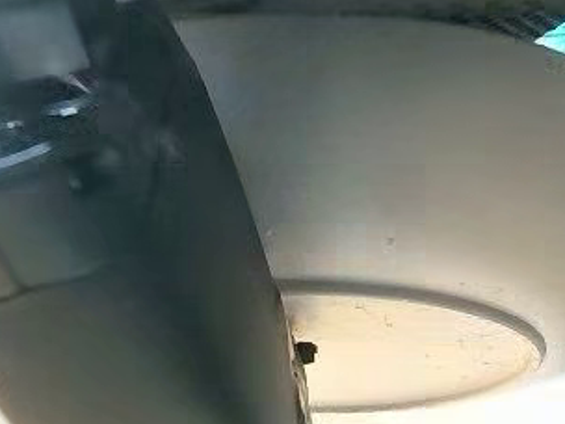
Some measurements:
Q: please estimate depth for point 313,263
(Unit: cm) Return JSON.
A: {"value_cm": 7.8}
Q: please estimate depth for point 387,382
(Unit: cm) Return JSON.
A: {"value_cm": 12.3}
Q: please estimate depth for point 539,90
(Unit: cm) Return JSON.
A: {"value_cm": 7.3}
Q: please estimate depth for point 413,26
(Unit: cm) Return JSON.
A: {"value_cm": 7.9}
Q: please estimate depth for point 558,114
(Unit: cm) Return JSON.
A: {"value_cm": 7.3}
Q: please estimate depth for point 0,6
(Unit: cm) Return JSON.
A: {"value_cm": 4.8}
